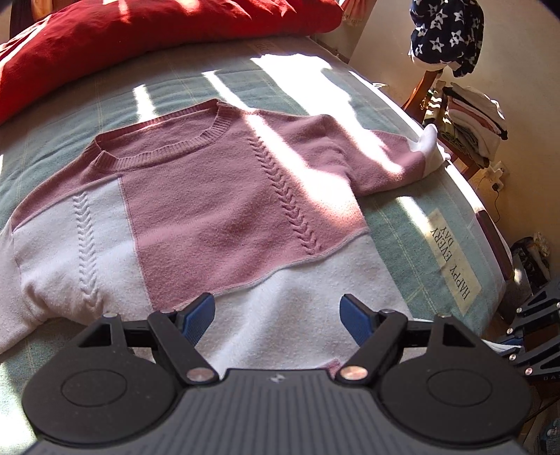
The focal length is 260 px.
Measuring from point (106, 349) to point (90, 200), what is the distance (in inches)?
10.57

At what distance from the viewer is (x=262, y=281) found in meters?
0.249

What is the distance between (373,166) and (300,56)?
15.34 inches

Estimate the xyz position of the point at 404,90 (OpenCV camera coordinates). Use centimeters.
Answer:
(79.7, -90.4, 129.9)

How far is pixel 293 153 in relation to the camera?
0.344 metres

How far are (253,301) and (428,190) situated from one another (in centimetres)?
35.3

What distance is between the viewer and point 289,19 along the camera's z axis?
0.525 metres

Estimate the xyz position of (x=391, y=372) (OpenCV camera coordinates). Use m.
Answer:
(0.029, 0.035, 0.055)

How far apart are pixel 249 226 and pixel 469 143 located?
957mm

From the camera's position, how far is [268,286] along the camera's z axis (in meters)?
0.249

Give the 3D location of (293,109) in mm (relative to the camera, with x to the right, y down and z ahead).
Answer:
(28, -219, 414)

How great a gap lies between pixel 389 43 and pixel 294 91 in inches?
54.51

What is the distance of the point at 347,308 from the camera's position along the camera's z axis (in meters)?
0.131

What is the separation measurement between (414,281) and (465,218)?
0.218 m

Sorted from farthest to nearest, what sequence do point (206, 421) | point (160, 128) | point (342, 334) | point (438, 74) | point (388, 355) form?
point (438, 74) → point (160, 128) → point (342, 334) → point (388, 355) → point (206, 421)

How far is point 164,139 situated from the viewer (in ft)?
1.032

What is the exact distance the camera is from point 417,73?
3.807 ft

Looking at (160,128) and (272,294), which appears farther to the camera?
(160,128)

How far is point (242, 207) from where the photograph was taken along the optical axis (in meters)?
0.280

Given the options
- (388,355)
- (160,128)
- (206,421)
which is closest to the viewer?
(206,421)

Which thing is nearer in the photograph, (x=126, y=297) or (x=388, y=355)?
(x=388, y=355)

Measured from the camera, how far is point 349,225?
30.6 cm

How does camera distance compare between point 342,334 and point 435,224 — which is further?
point 435,224
